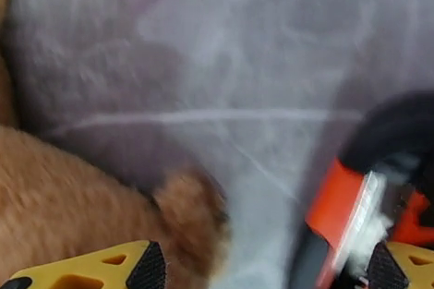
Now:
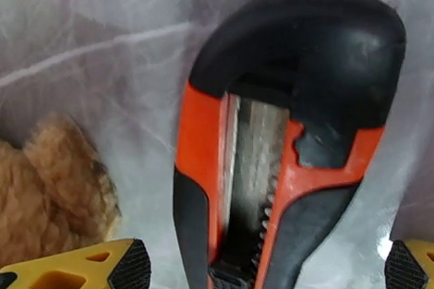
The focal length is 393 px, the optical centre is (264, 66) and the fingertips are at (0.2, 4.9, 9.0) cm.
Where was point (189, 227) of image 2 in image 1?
[304, 273]
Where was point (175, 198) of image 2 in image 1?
[298, 249]
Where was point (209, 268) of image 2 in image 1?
out of view
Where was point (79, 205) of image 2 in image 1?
[205, 250]
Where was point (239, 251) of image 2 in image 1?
out of view
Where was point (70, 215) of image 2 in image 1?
[195, 258]
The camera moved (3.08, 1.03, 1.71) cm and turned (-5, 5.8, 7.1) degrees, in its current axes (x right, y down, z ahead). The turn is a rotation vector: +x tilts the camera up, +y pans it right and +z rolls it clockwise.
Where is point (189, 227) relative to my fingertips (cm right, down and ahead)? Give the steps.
Same point in image 1: (304, 273)
Lens distortion: too large to triangulate
Depth: about 9.2 cm
Right of the camera: about -1.9 cm
Down from the camera: about 4.1 cm
Offset = (right, down, depth) - fingertips = (-1.9, 4.1, 9.2) - (0.2, 4.9, 9.0) = (-2.1, -0.8, 0.2) cm
Would the fingertips close on that exact spot? maybe
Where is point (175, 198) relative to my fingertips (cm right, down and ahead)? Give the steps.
Same point in image 1: (298, 249)
Lens distortion: too large to triangulate
Depth: about 9.0 cm
Right of the camera: about -2.2 cm
Down from the camera: about 3.2 cm
Offset = (right, down, depth) - fingertips = (-2.2, 3.2, 9.0) - (0.2, 4.9, 9.0) = (-2.4, -1.7, 0.0) cm
Would the fingertips close on that exact spot? maybe
